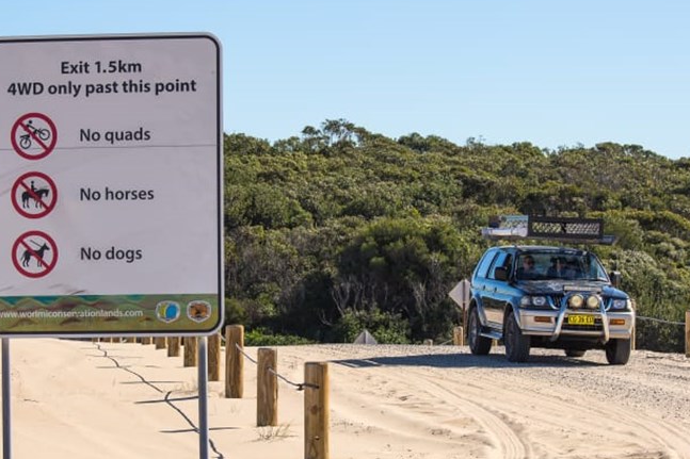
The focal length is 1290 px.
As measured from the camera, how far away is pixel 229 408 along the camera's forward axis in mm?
14250

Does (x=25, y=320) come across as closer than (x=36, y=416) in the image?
Yes

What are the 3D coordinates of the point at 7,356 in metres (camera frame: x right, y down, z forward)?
(-1.75, 0.66, 6.75)

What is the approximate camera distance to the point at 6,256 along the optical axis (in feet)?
22.6

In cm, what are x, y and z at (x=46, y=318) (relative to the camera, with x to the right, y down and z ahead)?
(-158, 47, 686)

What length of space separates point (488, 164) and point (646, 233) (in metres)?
25.6

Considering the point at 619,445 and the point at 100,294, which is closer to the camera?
the point at 100,294

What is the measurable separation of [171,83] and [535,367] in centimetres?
1363

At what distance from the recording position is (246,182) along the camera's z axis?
67445 millimetres

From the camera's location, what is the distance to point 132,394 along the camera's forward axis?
624 inches

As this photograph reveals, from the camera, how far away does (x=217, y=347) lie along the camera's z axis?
17.3 meters

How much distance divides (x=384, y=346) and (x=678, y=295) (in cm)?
1570

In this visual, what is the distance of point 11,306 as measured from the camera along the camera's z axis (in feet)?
22.6

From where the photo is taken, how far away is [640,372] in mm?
19292

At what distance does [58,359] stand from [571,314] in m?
8.07

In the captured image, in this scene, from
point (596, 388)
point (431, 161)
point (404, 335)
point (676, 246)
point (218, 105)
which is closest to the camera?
point (218, 105)

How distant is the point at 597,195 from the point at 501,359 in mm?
42397

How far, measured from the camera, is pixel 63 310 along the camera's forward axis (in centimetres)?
685

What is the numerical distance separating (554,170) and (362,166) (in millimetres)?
11910

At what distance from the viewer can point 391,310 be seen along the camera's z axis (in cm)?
4473

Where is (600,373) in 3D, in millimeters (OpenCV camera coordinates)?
(3719, 2092, 18810)

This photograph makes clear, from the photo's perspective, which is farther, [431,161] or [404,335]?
[431,161]

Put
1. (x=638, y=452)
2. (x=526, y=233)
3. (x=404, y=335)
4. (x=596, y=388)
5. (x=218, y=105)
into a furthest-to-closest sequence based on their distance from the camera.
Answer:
(x=404, y=335) → (x=526, y=233) → (x=596, y=388) → (x=638, y=452) → (x=218, y=105)
